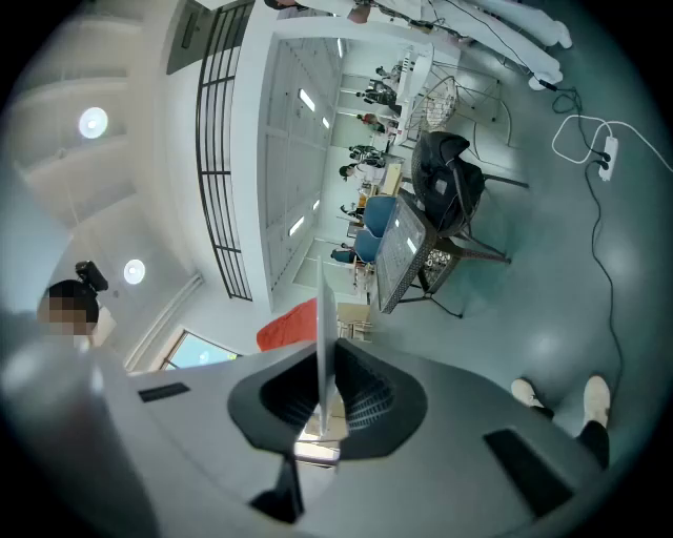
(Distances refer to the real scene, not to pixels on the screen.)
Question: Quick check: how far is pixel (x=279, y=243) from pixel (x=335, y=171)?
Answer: around 4.10 meters

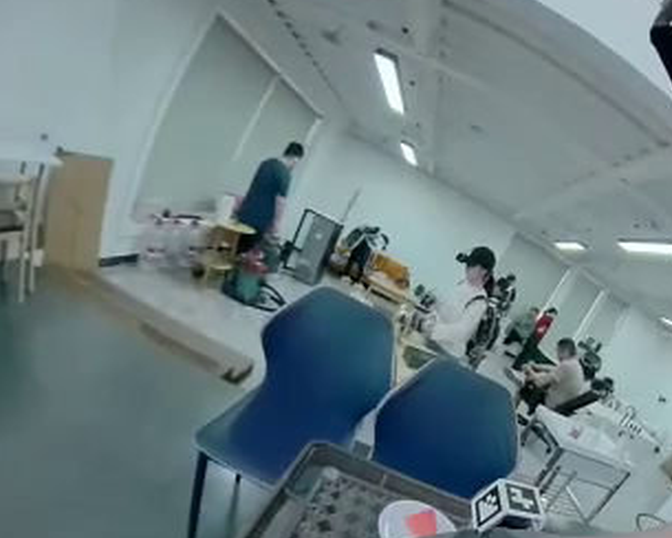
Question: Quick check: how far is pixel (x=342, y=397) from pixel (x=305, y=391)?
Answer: around 0.13 meters

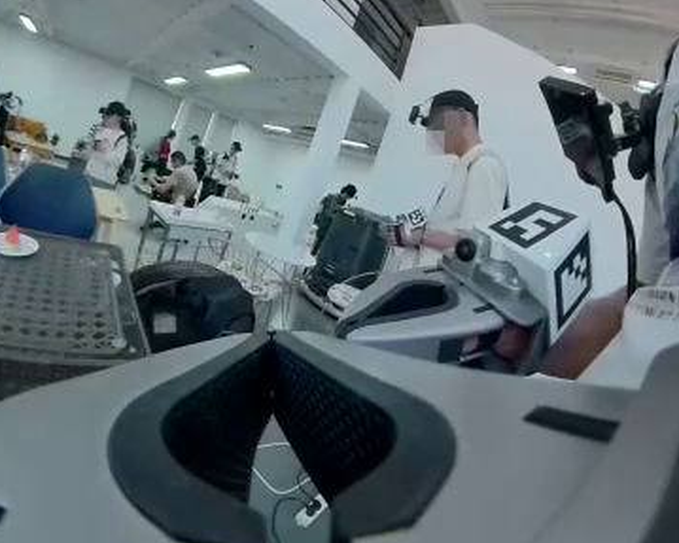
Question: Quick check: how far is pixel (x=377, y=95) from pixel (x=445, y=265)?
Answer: around 3.38 meters

